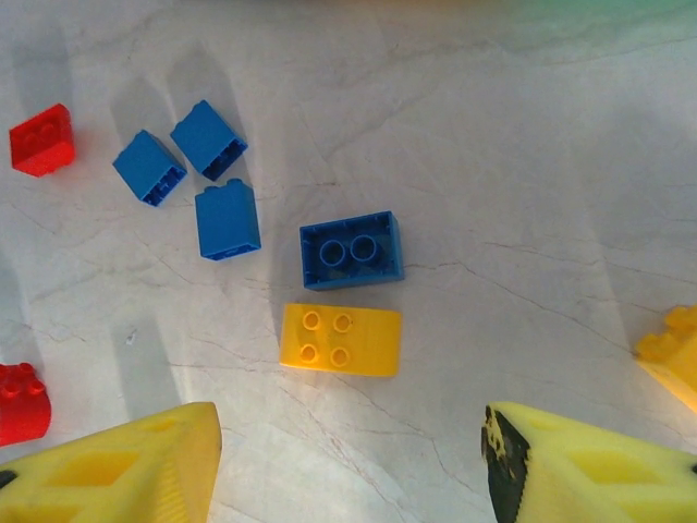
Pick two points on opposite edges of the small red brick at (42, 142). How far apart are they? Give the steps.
Real span ≈ 3.8 cm
Opposite edges: (31, 118), (55, 170)
Apparent span = √((55 − 31)² + (170 − 118)²) = 57 px
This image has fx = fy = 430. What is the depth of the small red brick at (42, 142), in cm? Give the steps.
Distance = focal length × real span / apparent span = 430 × 3.8 / 57 = 28.7 cm
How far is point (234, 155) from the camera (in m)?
0.263
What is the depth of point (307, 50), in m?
0.264
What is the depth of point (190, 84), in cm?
28.9
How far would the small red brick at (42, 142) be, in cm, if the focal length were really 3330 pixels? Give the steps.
Distance = focal length × real span / apparent span = 3330 × 3.8 / 57 = 222.0 cm
